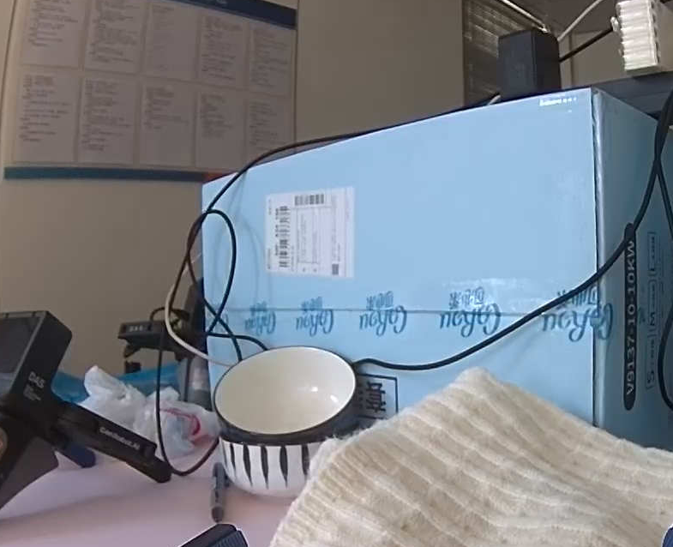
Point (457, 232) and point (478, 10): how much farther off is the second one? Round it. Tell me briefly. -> 3.0 metres.
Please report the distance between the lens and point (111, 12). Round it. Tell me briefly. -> Roughly 2.0 metres.
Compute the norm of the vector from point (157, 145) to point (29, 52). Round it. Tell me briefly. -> 0.6 metres
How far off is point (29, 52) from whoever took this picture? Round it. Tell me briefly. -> That's 1.8 metres.
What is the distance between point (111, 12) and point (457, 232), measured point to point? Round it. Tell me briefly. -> Approximately 2.0 metres.
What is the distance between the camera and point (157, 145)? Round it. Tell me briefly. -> I'd estimate 2.1 metres.
